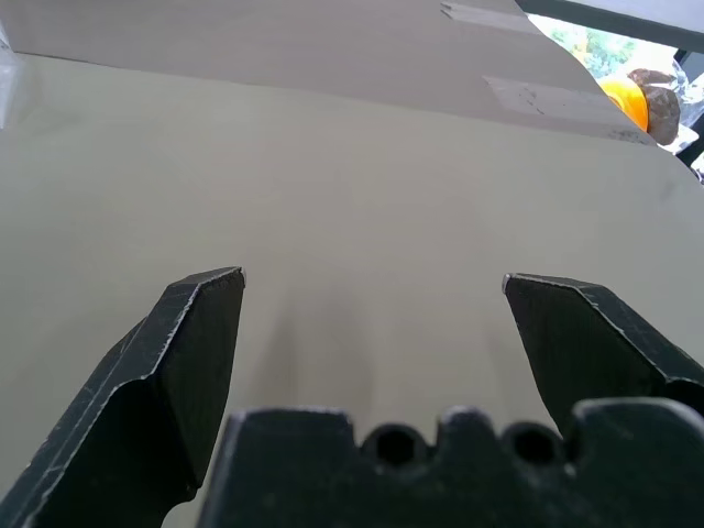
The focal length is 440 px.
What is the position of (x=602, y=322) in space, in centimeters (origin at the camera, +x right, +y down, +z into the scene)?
(4.0, 1.0, 6.9)

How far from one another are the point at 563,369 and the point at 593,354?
1.1 cm

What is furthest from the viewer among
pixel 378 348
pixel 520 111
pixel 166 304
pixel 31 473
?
pixel 520 111

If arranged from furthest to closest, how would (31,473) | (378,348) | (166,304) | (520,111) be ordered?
1. (520,111)
2. (378,348)
3. (166,304)
4. (31,473)

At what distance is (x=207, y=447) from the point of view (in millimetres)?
74

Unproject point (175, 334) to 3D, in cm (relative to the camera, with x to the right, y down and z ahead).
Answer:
(-2.6, 1.1, 6.4)

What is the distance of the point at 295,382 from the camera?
116 millimetres

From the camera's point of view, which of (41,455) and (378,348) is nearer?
(41,455)

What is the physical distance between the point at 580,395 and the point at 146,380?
0.071 m

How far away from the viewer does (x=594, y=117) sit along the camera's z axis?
0.319 m

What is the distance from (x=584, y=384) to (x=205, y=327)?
0.066 metres

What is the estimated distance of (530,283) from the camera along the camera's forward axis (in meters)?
0.093

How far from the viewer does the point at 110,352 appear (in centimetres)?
6.2

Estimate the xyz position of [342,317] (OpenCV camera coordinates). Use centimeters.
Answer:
(-0.2, 1.7, 13.2)

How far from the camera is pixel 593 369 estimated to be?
0.072m

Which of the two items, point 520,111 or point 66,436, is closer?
point 66,436

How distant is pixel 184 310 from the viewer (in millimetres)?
69

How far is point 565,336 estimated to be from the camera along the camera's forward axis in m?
0.080

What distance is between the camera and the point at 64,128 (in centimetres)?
18.7

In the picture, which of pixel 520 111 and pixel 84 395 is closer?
pixel 84 395

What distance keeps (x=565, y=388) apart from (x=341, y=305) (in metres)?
0.070
